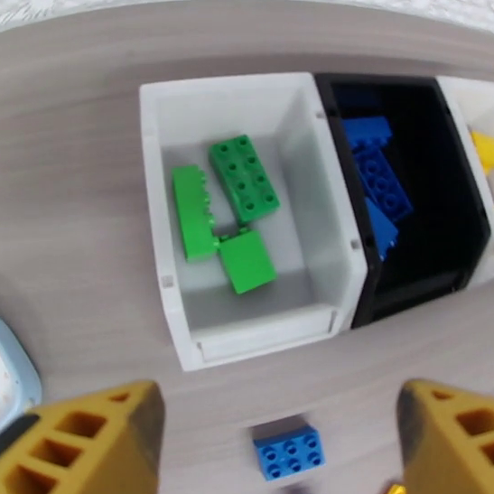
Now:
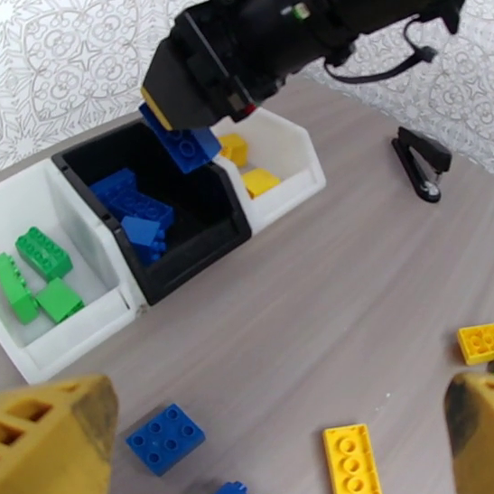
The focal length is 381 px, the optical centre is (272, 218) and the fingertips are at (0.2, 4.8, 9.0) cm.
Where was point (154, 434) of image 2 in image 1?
[287, 454]
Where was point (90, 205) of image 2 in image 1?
[352, 200]
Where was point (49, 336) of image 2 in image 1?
[234, 335]
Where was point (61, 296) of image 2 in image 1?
[253, 263]
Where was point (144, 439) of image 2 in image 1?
[276, 455]
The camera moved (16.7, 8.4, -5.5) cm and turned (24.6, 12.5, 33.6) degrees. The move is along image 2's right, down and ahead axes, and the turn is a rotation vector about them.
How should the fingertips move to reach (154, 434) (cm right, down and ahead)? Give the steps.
Same point in image 1: (287, 454)
Lens distortion: too large to triangulate
Depth ≈ 21.2 cm
Right of the camera ≈ -8.0 cm
Down from the camera ≈ 14.5 cm
Offset = (right, down, depth) - fingertips = (-8.0, 14.5, 21.2) - (0.2, 4.8, 9.0) = (-8.2, 9.7, 12.2) cm
Between the fingers? no
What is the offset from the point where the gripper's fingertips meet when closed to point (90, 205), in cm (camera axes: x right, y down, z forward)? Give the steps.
Same point in image 1: (352, 200)
Lens distortion: too large to triangulate
Depth ≈ 28.3 cm
Right of the camera ≈ -14.9 cm
Down from the camera ≈ -1.1 cm
Offset = (right, down, depth) - fingertips = (-14.9, -1.1, 28.3) - (0.2, 4.8, 9.0) = (-15.1, -5.9, 19.3) cm
Between the fingers? no
